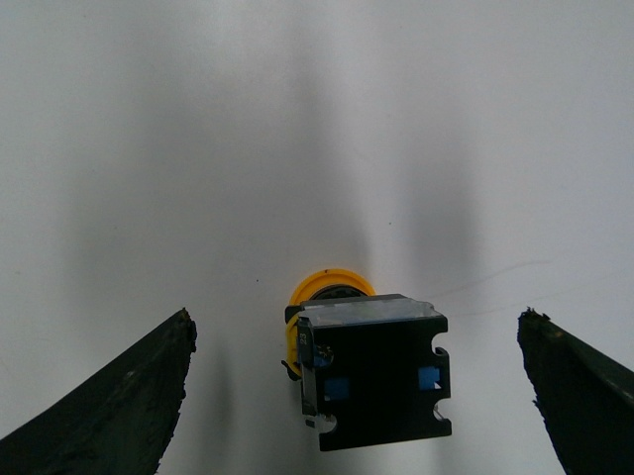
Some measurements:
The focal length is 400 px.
Q1. Compared with the spot at column 461, row 209, is the spot at column 617, row 378 farther from the camera?
A: No
B: Yes
A1. A: No

Q2. What distance separates the spot at column 587, row 83 from the camera?
A: 0.190 m
B: 0.128 m
A2. A: 0.190 m

Q3. Kindly provide the distance between the spot at column 328, row 241 and the spot at column 461, row 209.
A: 0.017 m
B: 0.064 m
C: 0.033 m
D: 0.123 m
A3. B: 0.064 m

Q4. As seen in the photo, which lies farther from the camera: the spot at column 413, row 346 or the spot at column 252, row 332?
A: the spot at column 252, row 332
B: the spot at column 413, row 346
A4. A: the spot at column 252, row 332

Q5. What is the distance between the camera and the spot at column 226, row 441?
A: 0.363 m
B: 0.079 m
C: 0.169 m
A5. C: 0.169 m

Q6. the depth at the spot at column 328, row 241?
A: 0.291 m
B: 0.175 m
A6. B: 0.175 m

Q7. What distance separates the spot at column 587, row 83 from the spot at column 226, row 441?
A: 0.445 m
B: 0.237 m
C: 0.126 m
A7. B: 0.237 m

